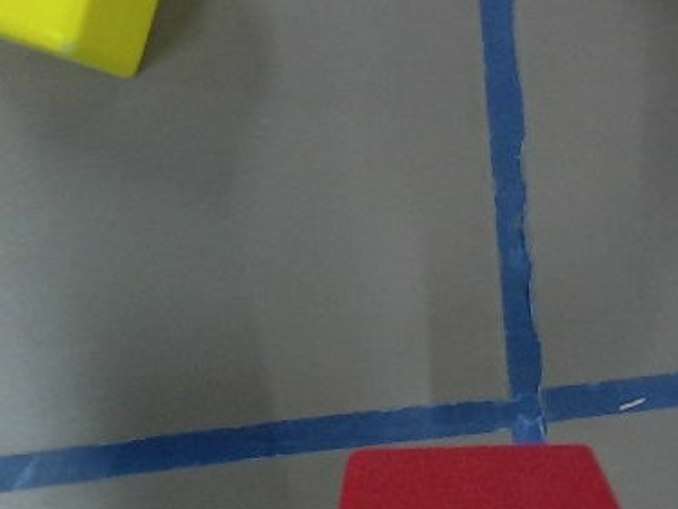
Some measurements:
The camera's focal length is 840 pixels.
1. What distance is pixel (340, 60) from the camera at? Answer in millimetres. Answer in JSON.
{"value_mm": 206}
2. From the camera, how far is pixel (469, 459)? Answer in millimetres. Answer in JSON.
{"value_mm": 157}
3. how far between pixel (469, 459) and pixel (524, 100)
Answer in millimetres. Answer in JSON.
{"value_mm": 92}
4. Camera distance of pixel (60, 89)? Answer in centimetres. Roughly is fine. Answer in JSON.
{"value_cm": 21}
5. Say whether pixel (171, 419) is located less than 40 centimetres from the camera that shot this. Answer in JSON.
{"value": true}
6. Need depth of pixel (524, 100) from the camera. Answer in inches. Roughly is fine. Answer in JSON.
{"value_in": 8}
